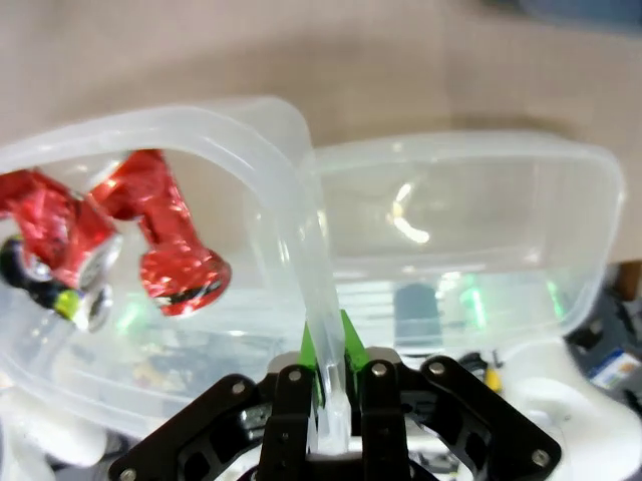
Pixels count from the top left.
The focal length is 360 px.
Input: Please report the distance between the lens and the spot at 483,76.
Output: 286mm.
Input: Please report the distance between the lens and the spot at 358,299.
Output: 461mm.
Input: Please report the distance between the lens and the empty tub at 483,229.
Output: 380mm.
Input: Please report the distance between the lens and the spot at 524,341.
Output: 438mm.
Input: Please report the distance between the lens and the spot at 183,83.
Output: 324mm.
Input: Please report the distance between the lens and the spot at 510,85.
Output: 286mm.
